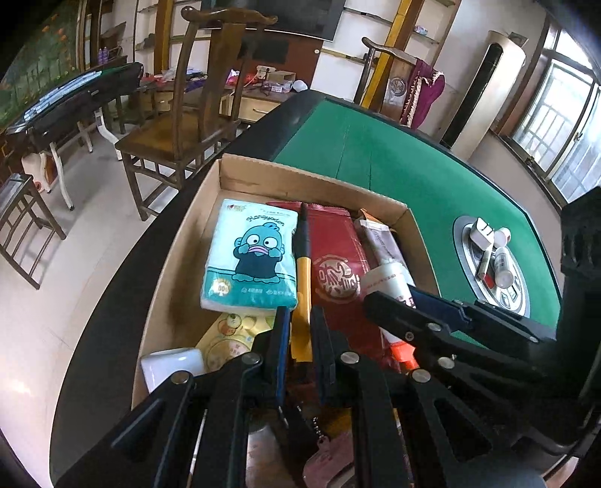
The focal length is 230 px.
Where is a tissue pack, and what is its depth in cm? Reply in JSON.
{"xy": [251, 265], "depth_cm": 13.1}
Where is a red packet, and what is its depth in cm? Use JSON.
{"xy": [339, 263], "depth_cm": 17.0}
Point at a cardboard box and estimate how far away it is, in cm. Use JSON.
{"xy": [176, 321], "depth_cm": 13.9}
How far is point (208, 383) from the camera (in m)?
0.069
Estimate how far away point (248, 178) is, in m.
0.207
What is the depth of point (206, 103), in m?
0.628
